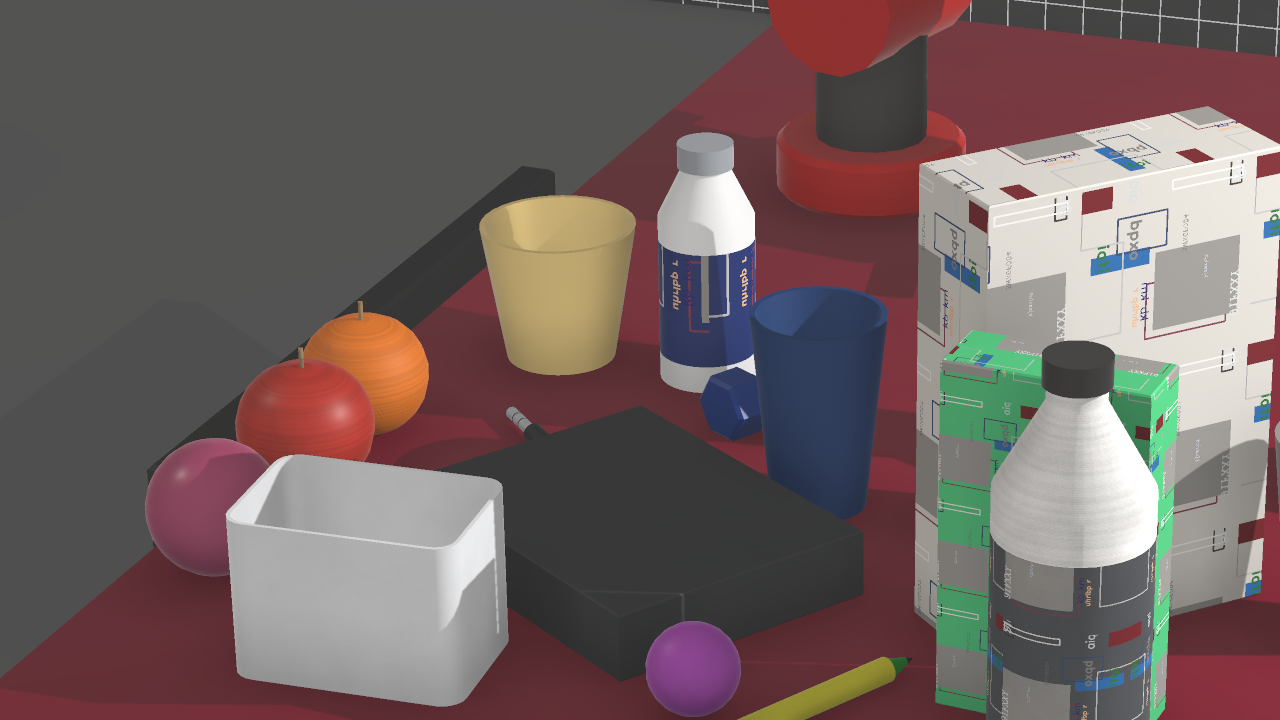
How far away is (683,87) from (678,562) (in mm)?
3278

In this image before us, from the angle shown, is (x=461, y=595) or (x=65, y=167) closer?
(x=461, y=595)

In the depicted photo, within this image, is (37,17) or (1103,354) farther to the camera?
(37,17)

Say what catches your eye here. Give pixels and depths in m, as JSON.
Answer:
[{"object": "cup", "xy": [559, 279], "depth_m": 1.993}, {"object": "bin", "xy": [368, 587], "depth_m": 1.681}]

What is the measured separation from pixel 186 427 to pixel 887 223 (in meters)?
1.932

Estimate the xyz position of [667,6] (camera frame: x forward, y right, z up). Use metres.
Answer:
(5.300, 0.039, 0.500)

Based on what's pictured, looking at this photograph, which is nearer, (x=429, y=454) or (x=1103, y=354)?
(x=1103, y=354)

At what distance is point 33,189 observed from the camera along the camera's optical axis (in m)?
4.695

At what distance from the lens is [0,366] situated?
419.5 centimetres

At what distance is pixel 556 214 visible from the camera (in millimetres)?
2061

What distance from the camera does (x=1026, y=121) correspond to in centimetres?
237.1

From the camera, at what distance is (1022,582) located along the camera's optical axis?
155.9 cm

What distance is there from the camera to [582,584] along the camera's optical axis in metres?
1.726

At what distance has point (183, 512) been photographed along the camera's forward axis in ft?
5.837

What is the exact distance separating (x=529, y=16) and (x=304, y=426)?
135.80 inches

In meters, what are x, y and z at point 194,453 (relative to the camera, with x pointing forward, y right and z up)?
(1.791, -0.213, -0.045)

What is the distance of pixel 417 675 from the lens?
1691 mm

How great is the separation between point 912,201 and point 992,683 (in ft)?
2.180
